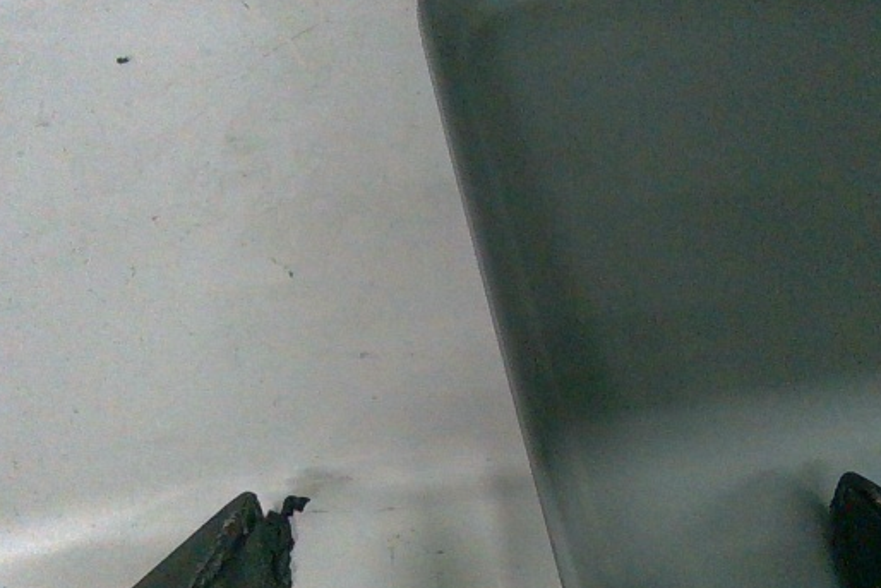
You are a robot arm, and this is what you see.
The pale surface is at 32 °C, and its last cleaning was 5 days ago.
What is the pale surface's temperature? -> The pale surface is at 32 °C.
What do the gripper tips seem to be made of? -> Possibly dark rubber or plastic
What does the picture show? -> A close view of a scuffed, pale grey surface beside a darker grey, tray-like area with a raised edge, with two dark gripper tips at the bottom.
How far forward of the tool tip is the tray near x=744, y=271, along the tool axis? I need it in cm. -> Roughly 4.3 cm.
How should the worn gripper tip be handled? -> Gently, to avoid tearing it further
